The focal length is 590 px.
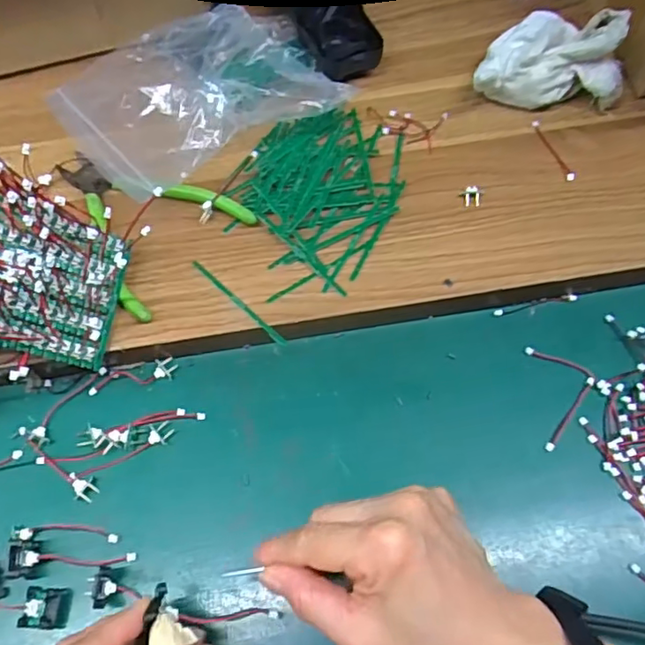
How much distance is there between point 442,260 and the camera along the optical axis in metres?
0.39

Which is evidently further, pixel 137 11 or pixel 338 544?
pixel 137 11

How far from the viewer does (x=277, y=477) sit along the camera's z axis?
1.169ft

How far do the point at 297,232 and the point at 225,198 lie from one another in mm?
56

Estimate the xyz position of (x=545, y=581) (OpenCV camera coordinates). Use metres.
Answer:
(0.125, 0.145, 0.332)

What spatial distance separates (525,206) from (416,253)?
0.09 meters

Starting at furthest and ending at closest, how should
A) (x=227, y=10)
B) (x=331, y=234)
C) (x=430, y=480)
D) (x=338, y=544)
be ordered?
(x=227, y=10) → (x=331, y=234) → (x=430, y=480) → (x=338, y=544)

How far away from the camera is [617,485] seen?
357 mm

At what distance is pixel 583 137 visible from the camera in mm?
439

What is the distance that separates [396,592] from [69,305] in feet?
0.80

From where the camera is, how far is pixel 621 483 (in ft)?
1.17

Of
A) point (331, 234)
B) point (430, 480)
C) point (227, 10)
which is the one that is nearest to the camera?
point (430, 480)

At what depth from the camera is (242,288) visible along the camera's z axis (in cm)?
38.6

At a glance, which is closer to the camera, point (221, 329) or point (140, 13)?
point (221, 329)

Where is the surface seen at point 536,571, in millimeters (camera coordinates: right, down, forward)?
(121, 141, 335)

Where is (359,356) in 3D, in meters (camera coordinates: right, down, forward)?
(0.024, 0.023, 0.390)

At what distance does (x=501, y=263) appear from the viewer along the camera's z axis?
39.4 centimetres

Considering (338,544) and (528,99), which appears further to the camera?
(528,99)

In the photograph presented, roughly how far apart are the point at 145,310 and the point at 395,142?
21.9cm

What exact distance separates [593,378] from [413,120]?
0.741 feet

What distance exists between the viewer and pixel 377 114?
0.45m

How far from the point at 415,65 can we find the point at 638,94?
17.1 cm

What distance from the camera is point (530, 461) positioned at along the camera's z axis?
0.36 metres
